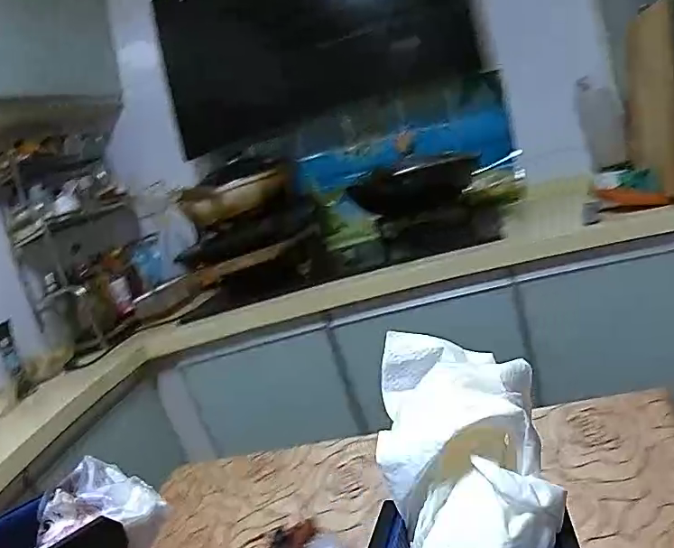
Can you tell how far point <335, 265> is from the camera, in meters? 1.220 meters
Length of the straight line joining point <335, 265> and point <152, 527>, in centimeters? 105.1 centimeters
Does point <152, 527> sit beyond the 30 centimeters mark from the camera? no
